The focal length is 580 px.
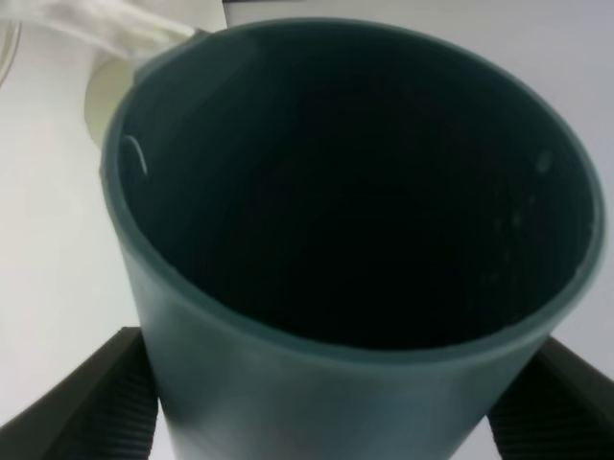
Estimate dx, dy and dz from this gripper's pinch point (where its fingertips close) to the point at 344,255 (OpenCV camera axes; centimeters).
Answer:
(0.6, -2.5, 3.3)

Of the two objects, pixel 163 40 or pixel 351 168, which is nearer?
pixel 351 168

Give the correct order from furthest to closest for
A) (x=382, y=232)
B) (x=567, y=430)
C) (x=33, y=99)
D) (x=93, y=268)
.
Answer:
(x=93, y=268), (x=33, y=99), (x=382, y=232), (x=567, y=430)

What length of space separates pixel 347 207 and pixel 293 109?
3.1 centimetres

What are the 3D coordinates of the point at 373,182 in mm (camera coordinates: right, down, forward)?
(16, -12, 134)

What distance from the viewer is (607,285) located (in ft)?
1.012

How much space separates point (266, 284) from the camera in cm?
16.1

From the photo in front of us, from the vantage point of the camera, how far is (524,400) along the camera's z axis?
0.106 meters

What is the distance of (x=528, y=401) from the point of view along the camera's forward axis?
0.344 feet

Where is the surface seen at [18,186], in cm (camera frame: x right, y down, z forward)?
(-11.4, -1.9, 23.3)

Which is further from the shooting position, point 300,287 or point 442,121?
point 300,287

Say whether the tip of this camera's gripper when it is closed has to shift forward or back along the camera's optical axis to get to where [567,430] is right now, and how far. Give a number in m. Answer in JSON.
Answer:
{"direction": "back", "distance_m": 0.025}

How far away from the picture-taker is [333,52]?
0.113 m

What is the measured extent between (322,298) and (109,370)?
0.076 meters

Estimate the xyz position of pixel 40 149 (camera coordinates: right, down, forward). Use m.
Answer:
(-0.108, -0.034, 0.240)

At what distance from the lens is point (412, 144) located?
0.124 metres

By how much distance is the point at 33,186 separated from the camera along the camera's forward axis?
239 millimetres

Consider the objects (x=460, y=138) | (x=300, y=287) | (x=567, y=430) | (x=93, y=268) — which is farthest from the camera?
(x=93, y=268)

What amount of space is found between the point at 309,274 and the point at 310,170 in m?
0.037

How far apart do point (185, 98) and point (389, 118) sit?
0.142ft

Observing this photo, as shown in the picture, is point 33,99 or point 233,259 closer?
point 233,259

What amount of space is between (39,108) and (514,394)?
211 mm

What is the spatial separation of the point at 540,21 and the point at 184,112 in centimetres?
29.3

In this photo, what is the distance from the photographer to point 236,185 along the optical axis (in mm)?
130

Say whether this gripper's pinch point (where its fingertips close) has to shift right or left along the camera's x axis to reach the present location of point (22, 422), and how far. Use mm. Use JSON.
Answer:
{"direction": "left", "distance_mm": 44}

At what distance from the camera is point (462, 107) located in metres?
0.112

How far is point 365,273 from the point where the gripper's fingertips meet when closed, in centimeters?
4.1
